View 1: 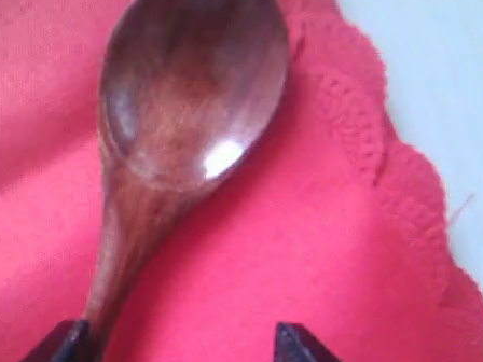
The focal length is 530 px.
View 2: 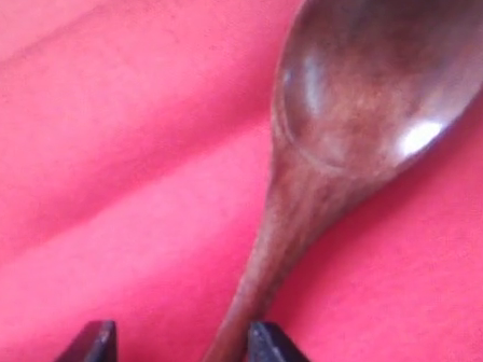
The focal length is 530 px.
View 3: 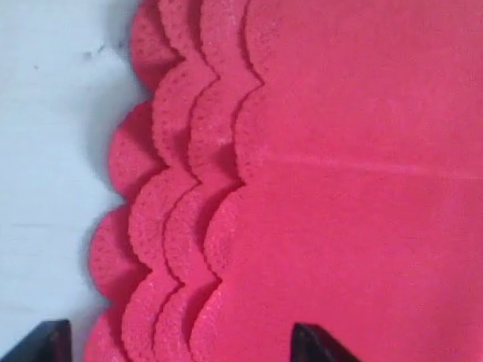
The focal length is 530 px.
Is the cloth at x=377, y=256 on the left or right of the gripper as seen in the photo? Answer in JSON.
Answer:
{"value": "right"}
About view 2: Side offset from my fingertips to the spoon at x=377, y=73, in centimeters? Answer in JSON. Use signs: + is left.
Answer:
{"left_cm": -4.0}
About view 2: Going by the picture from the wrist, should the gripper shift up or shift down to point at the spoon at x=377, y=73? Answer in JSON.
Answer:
{"value": "up"}
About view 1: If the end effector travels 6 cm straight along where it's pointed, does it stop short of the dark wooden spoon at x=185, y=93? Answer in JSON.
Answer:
{"value": false}
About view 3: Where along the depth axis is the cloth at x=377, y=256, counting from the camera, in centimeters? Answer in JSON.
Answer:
{"value_cm": 22.2}
